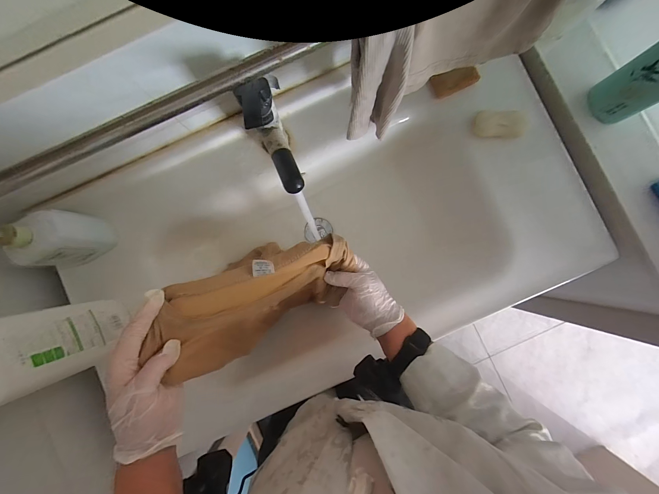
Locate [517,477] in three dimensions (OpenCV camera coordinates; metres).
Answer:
(0.121, 0.148, 0.182)

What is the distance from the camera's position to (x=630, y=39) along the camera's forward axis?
463 mm

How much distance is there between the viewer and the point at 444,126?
519 millimetres

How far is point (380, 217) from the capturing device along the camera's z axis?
644 mm

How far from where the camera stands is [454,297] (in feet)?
1.905

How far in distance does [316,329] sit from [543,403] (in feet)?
4.329

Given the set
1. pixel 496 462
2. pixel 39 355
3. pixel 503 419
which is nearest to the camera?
pixel 496 462

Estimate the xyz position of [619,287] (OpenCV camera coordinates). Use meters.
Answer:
(0.539, 0.076, 0.527)

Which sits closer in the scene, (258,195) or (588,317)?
(258,195)

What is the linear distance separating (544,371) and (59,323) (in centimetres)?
165.1

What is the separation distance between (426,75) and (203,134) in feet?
1.189

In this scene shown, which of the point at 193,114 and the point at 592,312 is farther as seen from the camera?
the point at 592,312

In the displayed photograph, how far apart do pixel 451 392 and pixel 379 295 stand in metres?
0.134

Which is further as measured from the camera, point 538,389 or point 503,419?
point 538,389

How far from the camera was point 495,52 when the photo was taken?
1.213 ft

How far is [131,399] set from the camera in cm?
25.5

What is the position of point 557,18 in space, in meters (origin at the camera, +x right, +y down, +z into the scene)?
(0.367, -0.368, 0.458)

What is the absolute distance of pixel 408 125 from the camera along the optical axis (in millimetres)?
551

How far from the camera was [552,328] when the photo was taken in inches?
49.99

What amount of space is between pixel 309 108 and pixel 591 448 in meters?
1.687

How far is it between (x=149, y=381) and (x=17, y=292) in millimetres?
396

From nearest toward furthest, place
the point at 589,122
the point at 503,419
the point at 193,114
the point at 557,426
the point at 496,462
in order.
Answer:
the point at 496,462
the point at 503,419
the point at 193,114
the point at 589,122
the point at 557,426

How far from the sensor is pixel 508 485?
18.3cm
